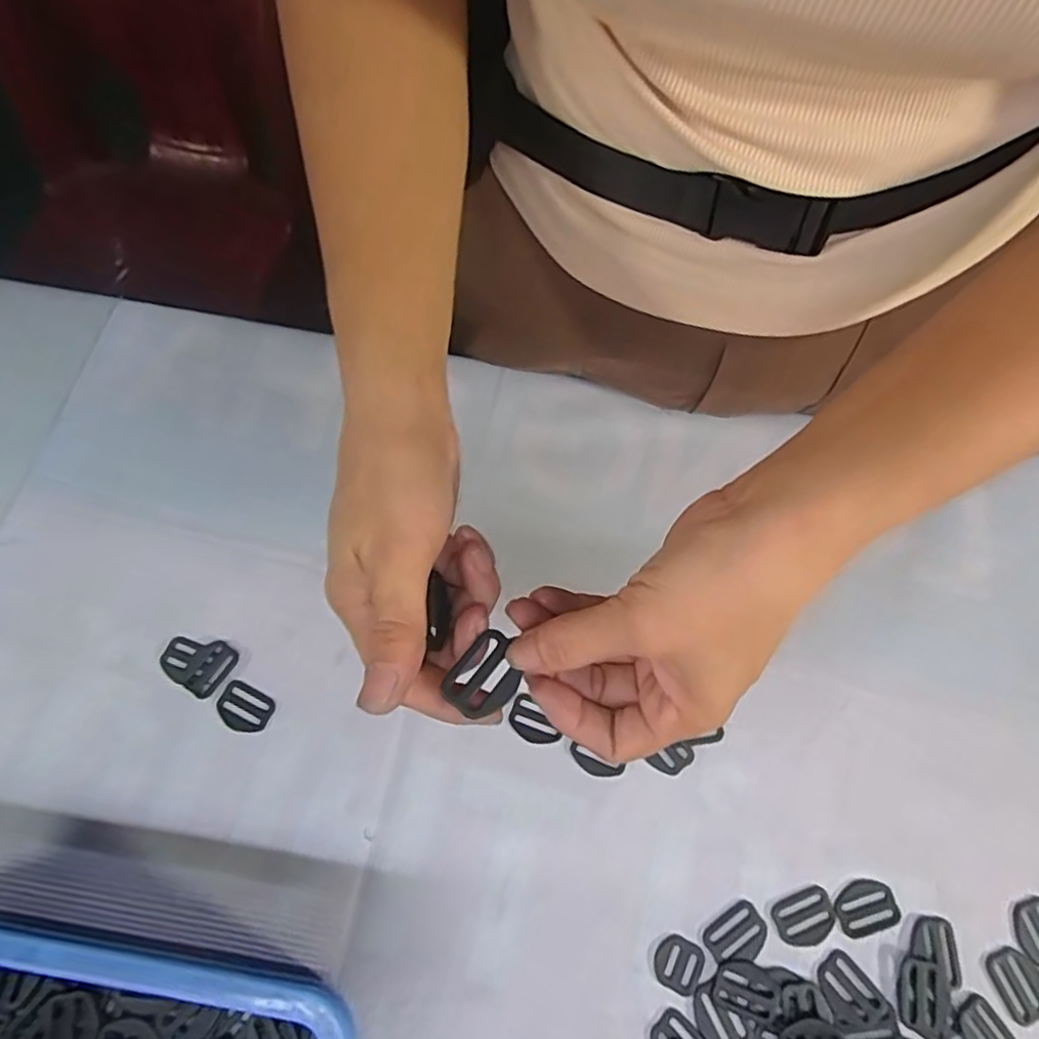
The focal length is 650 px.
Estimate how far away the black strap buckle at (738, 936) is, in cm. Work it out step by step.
Edge pixels: (711, 955), (762, 919)
Physical span ≈ 3.3 cm
Span in pixels = √((762 − 711)² + (955 − 919)²) = 62 px
Depth = focal length × physical span ÷ span in pixels = 650 × 3.3 ÷ 62 = 34.6 cm
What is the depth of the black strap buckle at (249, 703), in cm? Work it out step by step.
Edge pixels: (220, 695), (268, 723)
Physical span ≈ 3.2 cm
Span in pixels = √((268 − 220)² + (723 − 695)²) = 56 px
Depth = focal length × physical span ÷ span in pixels = 650 × 3.2 ÷ 56 = 37.1 cm
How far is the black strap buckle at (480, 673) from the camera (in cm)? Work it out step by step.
Edge pixels: (514, 639), (457, 709)
Physical span ≈ 3.5 cm
Span in pixels = √((514 − 457)² + (709 − 639)²) = 90 px
Depth = focal length × physical span ÷ span in pixels = 650 × 3.5 ÷ 90 = 25.3 cm
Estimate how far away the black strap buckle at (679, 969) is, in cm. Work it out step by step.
Edge pixels: (654, 951), (701, 976)
Physical span ≈ 2.7 cm
Span in pixels = √((701 − 654)² + (976 − 951)²) = 53 px
Depth = focal length × physical span ÷ span in pixels = 650 × 2.7 ÷ 53 = 33.1 cm
